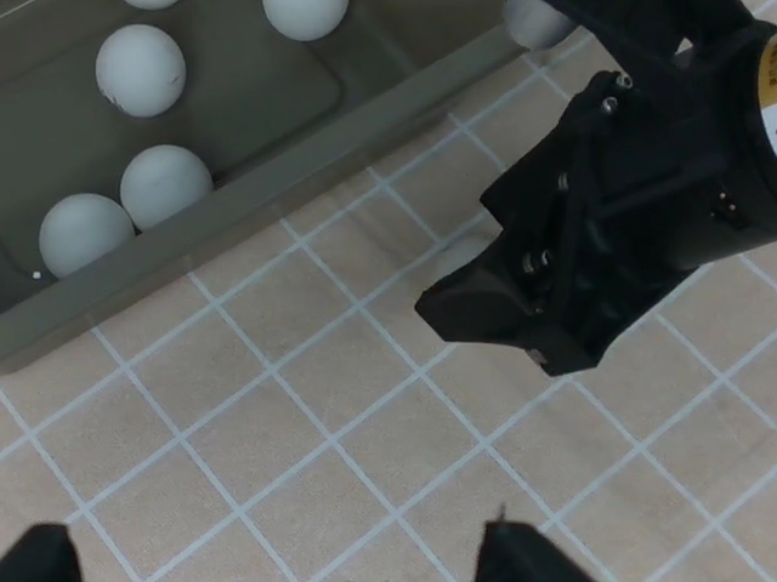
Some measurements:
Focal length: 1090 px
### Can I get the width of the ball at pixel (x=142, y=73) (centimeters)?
4.0

